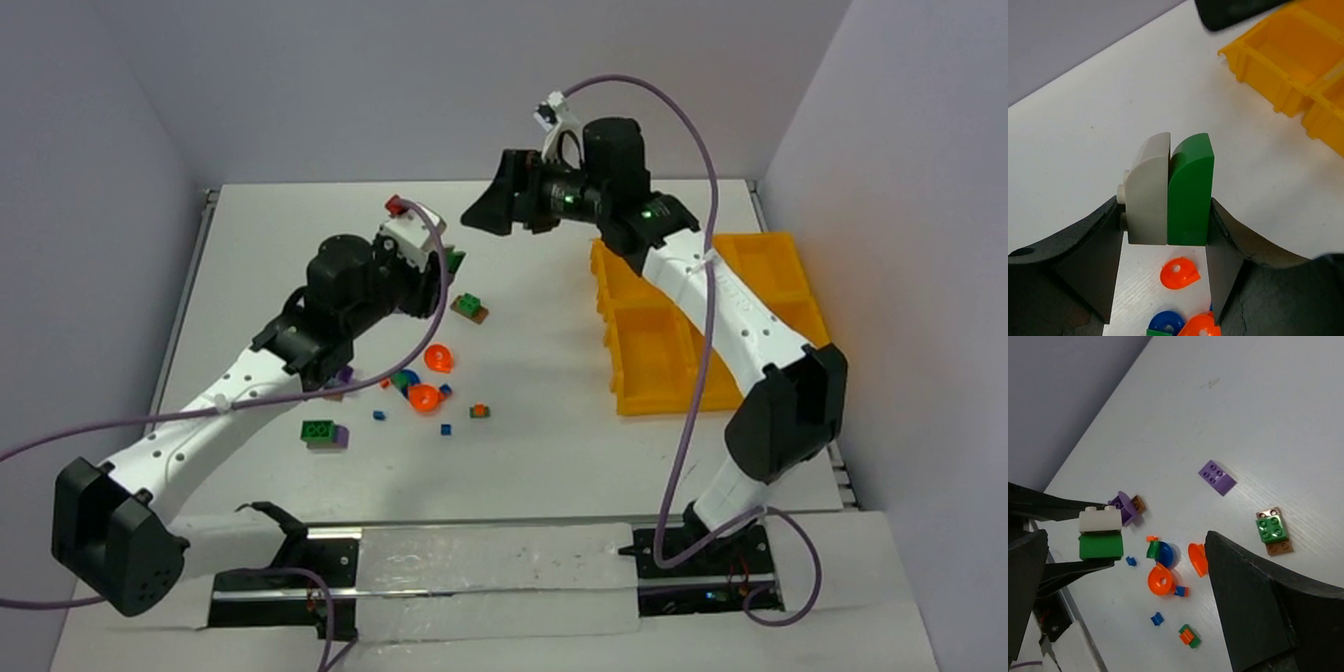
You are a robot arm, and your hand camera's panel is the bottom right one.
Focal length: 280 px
Compared with the jaws, is the orange dishes at [1160, 581] on the left or the right?
right
What distance along the pointing axis separates the jaws from the orange dishes at [1160, 581]? Roughly is fine. Say it as you would aloud.
twelve centimetres
